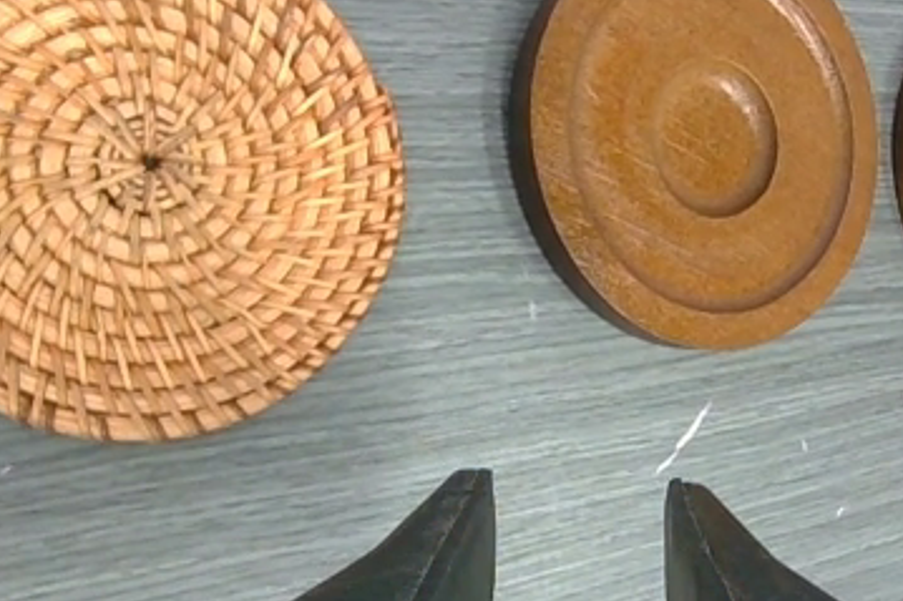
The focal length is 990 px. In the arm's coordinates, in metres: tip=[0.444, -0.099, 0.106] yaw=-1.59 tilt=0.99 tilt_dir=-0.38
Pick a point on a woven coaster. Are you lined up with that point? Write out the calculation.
Woven coaster: pixel (104, 162)
Spot straight below the gripper: (395, 462)
Error right in the picture ≈ -0.062 m
Error up in the picture ≈ 0.059 m
Picture right, in the arm's axes = (cos(yaw), sin(yaw)) = (cos(-1.59), sin(-1.59)) = (-0.019, -1.000)
Picture up, in the arm's axes = (-sin(yaw), cos(yaw)) = (1.000, -0.019)
Move = error right × picture right + error up × picture up = -0.062 × (-0.019, -1.000) + 0.059 × (1.000, -0.019) = (0.060, 0.061) m
Goal = tip + move = (0.444, -0.099) + (0.060, 0.061) = (0.504, -0.038) m
Length of the move = √(0.060² + 0.061²) = 0.086 m
Lined up (within 0.02 m)? 0.086 ≥ 0.02, so no
